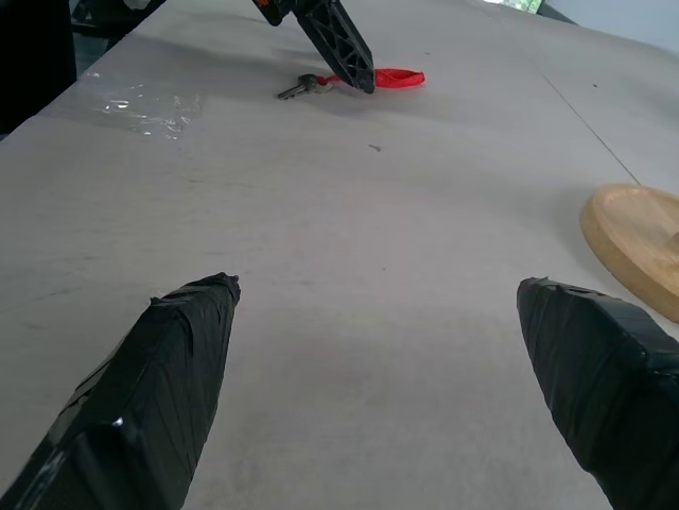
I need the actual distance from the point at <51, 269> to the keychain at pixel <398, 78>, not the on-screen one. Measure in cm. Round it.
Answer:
28
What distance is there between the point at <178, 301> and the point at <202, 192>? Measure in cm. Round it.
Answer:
13
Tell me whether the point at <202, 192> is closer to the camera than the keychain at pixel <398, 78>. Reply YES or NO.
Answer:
YES
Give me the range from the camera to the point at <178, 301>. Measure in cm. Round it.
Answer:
8
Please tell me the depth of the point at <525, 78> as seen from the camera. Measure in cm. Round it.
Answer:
43
